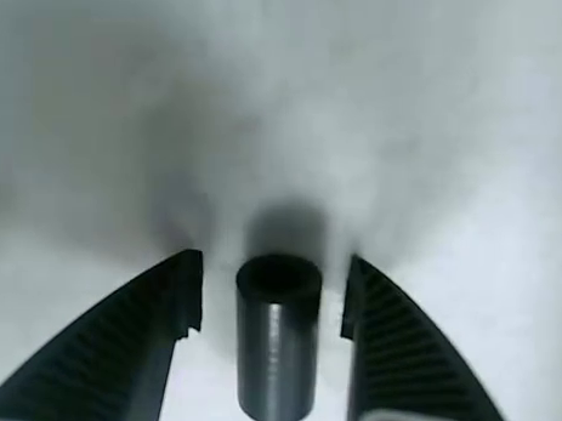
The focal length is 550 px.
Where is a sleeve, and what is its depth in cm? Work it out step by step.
Location: (277, 358)
Endpoints: (238, 340), (317, 340)
Apparent span = 317 − 238 = 79 px
True span ≈ 1.9 cm
Depth = focal length × true span ÷ apparent span = 550 × 1.9 ÷ 79 = 13.2 cm
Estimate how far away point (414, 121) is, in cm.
12.8
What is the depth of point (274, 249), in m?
0.14
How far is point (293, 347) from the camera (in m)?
0.13
